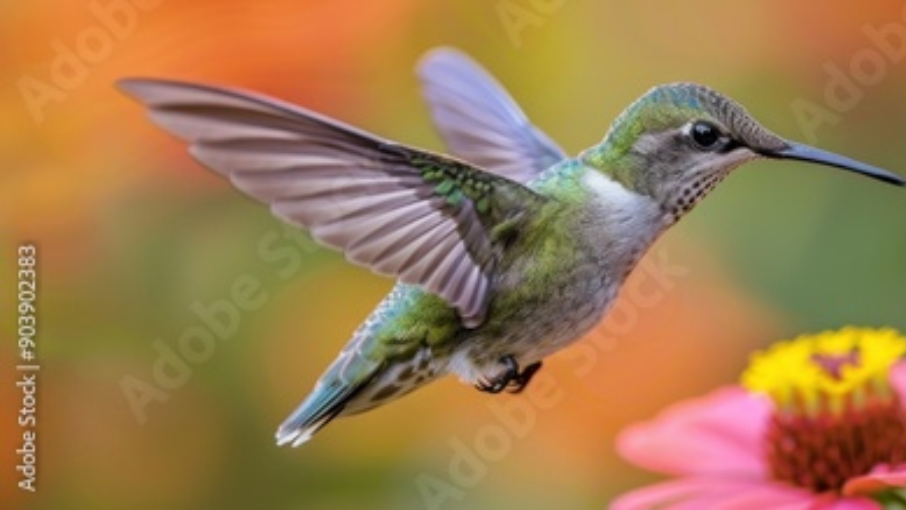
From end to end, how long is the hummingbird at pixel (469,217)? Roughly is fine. 9 cm
